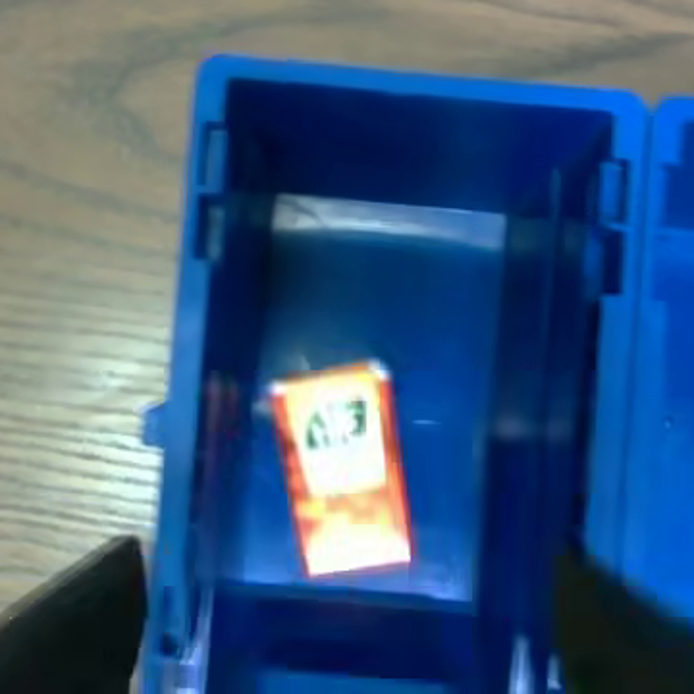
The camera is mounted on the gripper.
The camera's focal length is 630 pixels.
- Is the gripper going to be short of the orange candy even after moving 20 centimeters in the direction it points?
- nope
